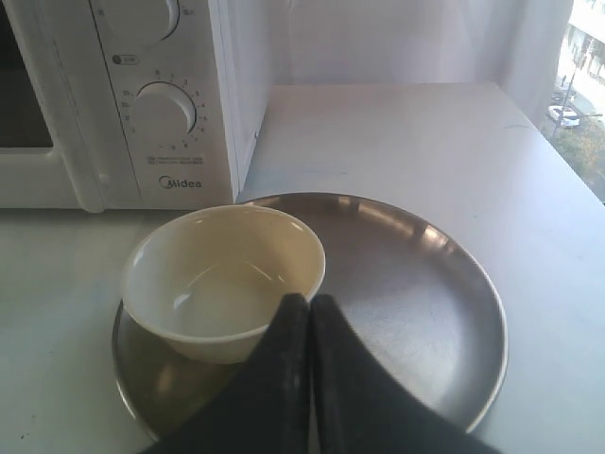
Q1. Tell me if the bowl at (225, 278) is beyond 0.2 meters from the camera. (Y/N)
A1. Y

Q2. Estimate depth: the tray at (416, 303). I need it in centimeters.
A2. 34.4 centimeters

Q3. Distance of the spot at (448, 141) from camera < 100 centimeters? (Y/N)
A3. Y

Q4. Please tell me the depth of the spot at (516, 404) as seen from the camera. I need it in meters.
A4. 0.285 meters

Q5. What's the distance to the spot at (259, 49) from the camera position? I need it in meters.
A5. 0.565 meters

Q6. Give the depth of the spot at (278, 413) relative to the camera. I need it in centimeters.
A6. 6.8 centimeters

